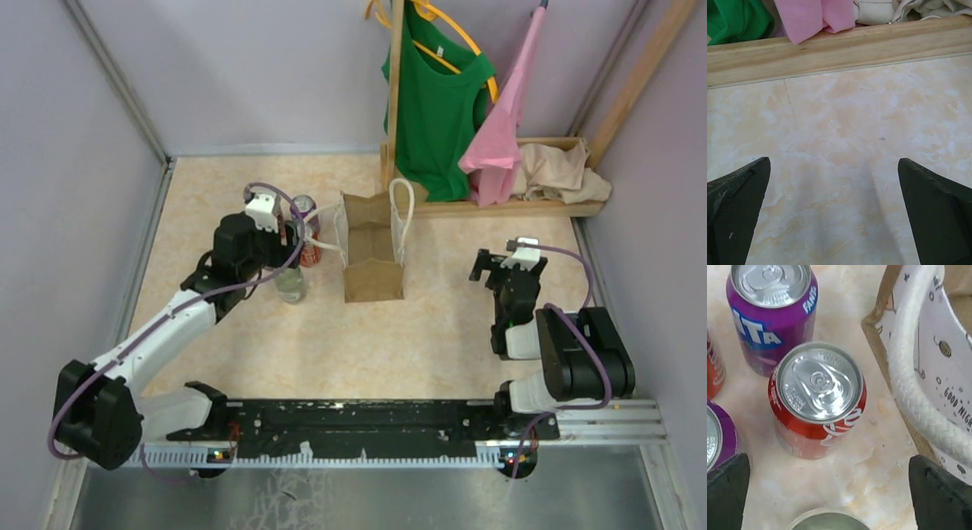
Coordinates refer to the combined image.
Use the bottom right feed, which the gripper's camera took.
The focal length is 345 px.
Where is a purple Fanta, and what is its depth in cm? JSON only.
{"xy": [772, 295], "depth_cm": 22.8}
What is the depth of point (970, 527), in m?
0.083
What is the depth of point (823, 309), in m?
0.358
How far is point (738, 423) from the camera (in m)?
0.318
